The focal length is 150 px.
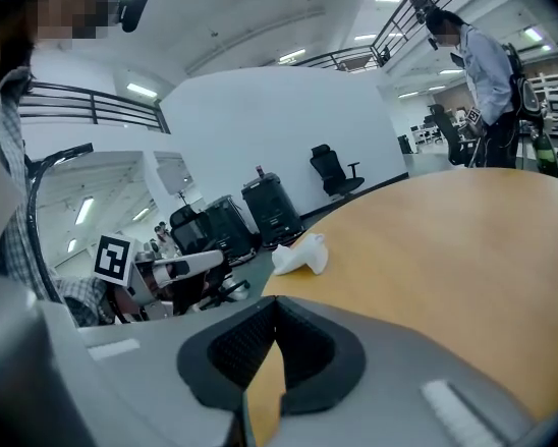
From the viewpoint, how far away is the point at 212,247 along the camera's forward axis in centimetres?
136.7

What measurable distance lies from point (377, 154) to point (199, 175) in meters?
3.330

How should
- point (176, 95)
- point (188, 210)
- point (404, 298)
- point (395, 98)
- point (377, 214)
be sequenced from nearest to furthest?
point (404, 298) → point (377, 214) → point (188, 210) → point (176, 95) → point (395, 98)

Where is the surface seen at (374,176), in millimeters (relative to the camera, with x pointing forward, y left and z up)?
(2502, -1748, 861)

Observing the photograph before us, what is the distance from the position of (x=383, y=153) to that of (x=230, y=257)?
3.267 metres

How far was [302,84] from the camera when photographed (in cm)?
209.3

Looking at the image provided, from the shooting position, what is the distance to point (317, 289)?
308 mm

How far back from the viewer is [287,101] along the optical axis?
7.223 feet

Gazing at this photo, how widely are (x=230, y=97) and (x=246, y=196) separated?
74.30 inches

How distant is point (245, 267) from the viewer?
2149mm

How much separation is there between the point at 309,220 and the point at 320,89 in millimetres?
2336

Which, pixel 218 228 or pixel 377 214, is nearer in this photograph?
pixel 377 214

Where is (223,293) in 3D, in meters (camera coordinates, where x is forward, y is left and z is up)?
(1.493, 0.585, -0.742)

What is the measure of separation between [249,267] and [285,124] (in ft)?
7.696

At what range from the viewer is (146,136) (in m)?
1.889

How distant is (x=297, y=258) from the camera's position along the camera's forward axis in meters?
0.372

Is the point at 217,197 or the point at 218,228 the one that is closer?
the point at 218,228

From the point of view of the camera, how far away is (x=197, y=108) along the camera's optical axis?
2.272 metres

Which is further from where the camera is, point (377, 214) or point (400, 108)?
point (400, 108)

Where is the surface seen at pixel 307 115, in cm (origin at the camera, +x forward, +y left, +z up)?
(226.6, -47.1, 182.3)

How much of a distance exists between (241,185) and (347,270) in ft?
8.560

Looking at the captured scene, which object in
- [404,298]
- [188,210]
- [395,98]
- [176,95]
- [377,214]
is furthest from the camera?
[395,98]

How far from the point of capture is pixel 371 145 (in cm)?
234.2
